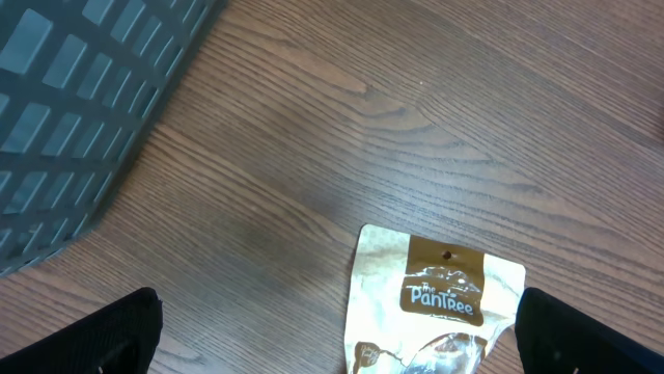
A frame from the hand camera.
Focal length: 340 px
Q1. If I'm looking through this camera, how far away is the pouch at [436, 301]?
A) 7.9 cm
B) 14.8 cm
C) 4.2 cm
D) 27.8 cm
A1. D)

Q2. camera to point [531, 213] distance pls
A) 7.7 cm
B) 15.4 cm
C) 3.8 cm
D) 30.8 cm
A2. D)

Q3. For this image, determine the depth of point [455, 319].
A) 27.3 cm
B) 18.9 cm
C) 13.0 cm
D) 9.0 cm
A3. A)

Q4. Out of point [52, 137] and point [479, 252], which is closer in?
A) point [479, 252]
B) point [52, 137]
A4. B)

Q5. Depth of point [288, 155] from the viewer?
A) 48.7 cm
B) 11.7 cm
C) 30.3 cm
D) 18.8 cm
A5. C)

